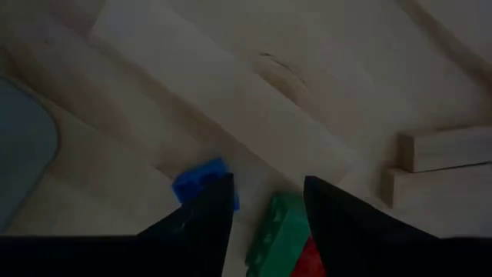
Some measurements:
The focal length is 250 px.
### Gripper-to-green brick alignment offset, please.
About 0.011 metres right and 0.049 metres down.

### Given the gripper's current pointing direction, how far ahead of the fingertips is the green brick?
Approximately 0.025 metres.

